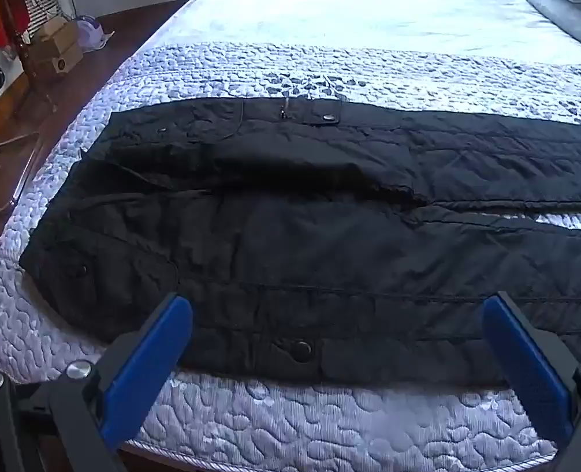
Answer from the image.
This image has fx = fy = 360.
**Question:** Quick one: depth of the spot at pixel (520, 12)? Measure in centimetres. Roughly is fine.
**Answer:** Around 81 centimetres.

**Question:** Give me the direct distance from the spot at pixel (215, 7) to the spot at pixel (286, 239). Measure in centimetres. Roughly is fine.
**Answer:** Estimated: 89 centimetres.

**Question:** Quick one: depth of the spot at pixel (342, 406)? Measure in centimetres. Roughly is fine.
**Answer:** It's roughly 30 centimetres from the lens.

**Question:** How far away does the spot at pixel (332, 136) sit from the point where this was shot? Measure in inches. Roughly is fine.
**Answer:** The spot at pixel (332, 136) sits about 19 inches away.

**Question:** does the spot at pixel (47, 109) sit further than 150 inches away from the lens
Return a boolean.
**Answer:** False

